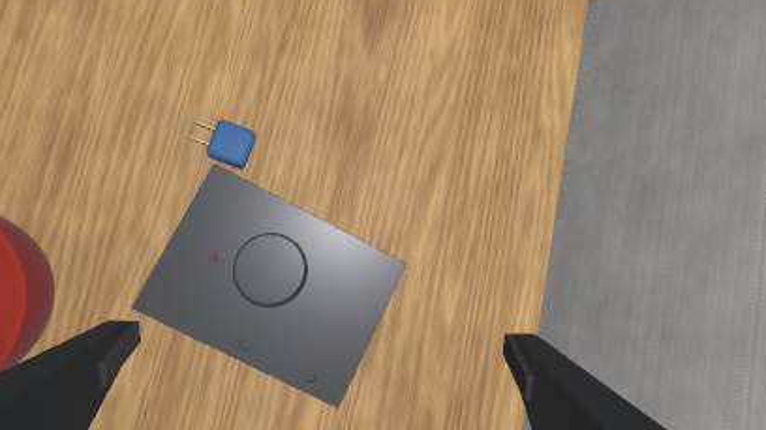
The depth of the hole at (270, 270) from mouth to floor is 4 cm.
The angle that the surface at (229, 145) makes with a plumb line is 90°.
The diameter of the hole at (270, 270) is 5 cm.
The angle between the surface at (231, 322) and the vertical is 90°.
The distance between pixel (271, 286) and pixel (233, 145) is 11 cm.
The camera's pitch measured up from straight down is 13°.
